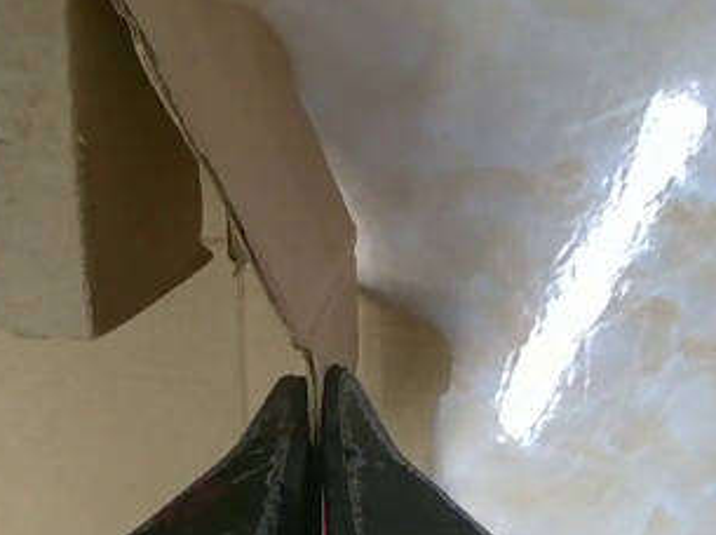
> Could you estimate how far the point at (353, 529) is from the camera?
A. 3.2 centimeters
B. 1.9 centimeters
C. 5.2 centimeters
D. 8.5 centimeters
D.
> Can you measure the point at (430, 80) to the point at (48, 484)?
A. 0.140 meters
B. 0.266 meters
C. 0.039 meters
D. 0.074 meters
A.
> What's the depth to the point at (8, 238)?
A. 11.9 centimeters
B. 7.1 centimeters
A.
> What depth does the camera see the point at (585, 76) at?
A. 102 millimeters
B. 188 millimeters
B.
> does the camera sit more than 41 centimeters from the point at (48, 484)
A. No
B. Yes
A.
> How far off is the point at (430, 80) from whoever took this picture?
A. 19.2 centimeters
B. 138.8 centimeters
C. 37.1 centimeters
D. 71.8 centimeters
A.
